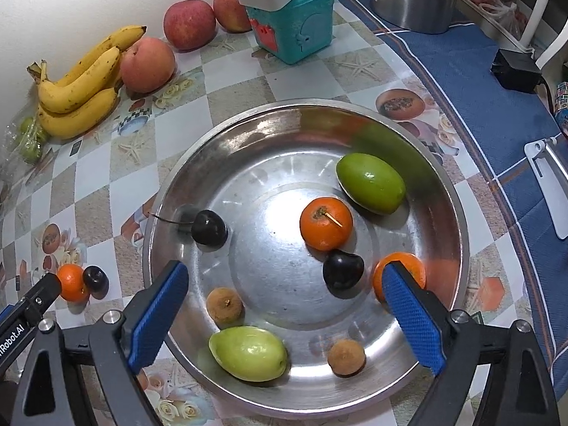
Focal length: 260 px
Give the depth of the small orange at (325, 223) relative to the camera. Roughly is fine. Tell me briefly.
17 cm, roughly.
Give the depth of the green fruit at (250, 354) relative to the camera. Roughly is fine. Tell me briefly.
14 cm, roughly.
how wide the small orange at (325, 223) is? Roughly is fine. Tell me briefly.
Around 4 cm across.
